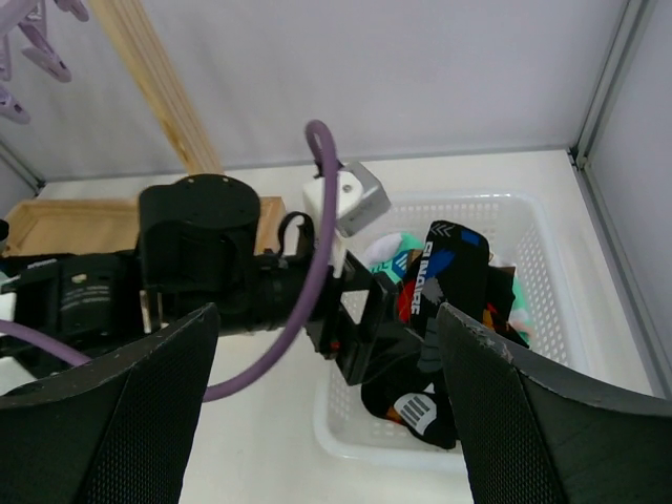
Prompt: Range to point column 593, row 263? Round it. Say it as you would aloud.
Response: fifty-eight centimetres

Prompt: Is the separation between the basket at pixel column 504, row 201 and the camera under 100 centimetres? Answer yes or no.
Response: yes

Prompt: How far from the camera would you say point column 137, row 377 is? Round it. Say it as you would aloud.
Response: nine centimetres

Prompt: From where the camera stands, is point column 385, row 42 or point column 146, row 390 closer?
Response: point column 146, row 390

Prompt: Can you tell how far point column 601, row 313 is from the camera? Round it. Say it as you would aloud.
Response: fifty-three centimetres

